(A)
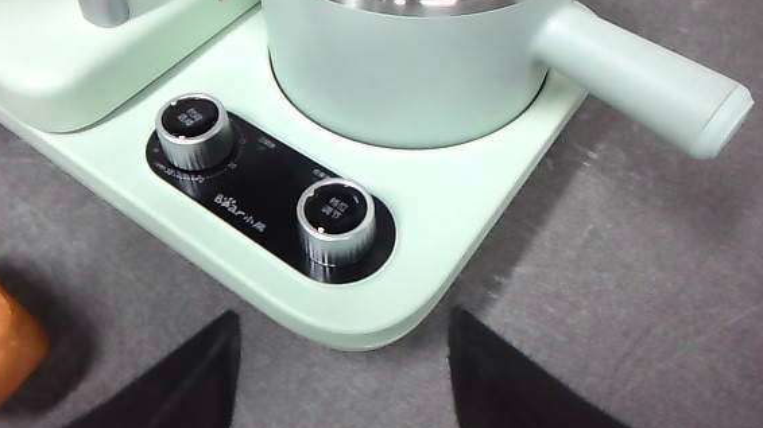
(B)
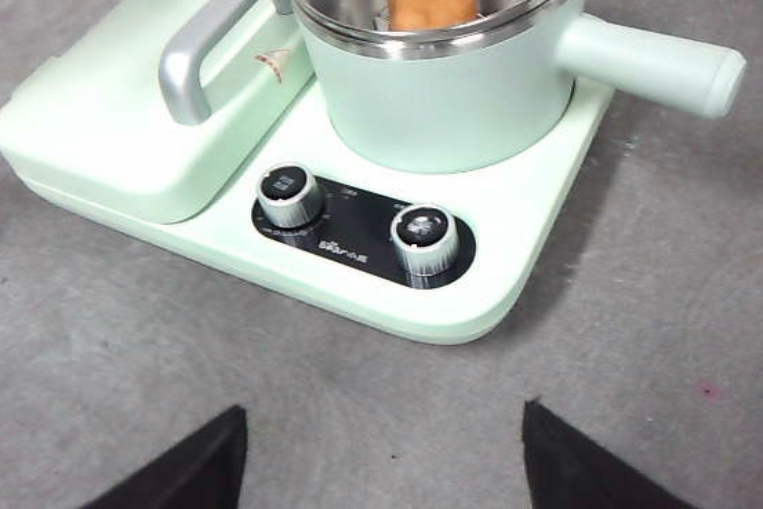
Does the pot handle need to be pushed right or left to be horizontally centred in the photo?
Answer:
left
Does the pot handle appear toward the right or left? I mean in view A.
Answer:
right
